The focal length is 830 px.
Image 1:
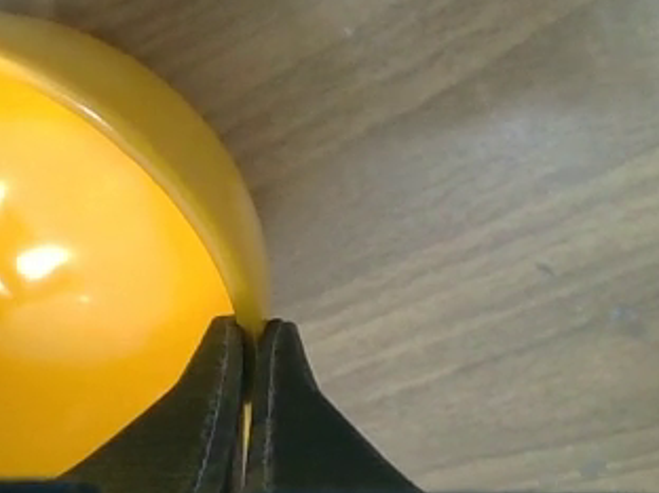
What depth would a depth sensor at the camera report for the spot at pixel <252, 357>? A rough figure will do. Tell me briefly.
13 cm from the camera.

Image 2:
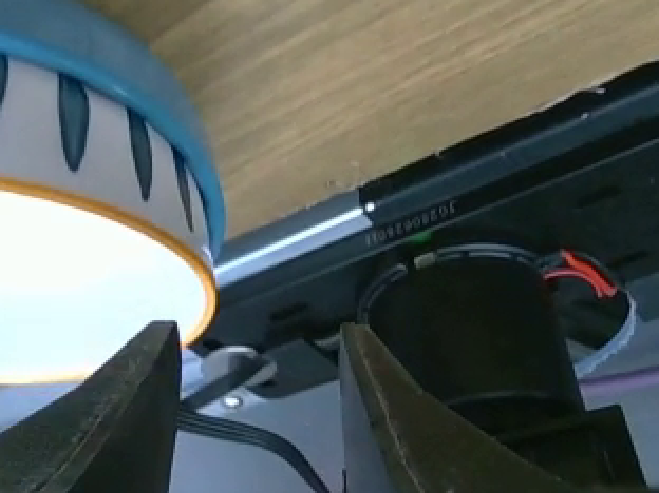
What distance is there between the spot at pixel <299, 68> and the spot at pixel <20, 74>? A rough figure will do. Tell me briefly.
~8 cm

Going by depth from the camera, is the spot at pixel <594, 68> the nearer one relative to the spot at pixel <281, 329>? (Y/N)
Y

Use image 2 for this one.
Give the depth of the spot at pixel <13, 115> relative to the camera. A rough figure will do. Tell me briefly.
The depth is 14 cm.

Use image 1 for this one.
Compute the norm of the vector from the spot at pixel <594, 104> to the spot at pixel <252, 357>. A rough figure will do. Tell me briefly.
Just about 9 cm.

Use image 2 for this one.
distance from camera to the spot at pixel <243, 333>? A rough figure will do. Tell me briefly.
I'd say 31 cm.

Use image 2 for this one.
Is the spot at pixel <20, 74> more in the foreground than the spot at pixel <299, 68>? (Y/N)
Y

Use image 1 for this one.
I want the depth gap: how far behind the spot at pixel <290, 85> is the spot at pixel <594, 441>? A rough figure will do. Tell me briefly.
Roughly 4 cm farther from the camera.

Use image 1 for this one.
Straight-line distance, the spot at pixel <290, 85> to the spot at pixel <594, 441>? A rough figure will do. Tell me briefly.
My estimate is 12 cm.

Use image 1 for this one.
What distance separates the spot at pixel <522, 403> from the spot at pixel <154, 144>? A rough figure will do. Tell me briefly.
Approximately 13 cm.

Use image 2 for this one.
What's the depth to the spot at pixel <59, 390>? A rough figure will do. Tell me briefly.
The camera is 34 cm from the spot at pixel <59, 390>.

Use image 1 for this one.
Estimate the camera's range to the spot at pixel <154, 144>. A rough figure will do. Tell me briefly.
Approximately 13 cm.

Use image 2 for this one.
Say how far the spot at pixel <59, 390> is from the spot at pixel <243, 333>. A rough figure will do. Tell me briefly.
Looks like 9 cm.

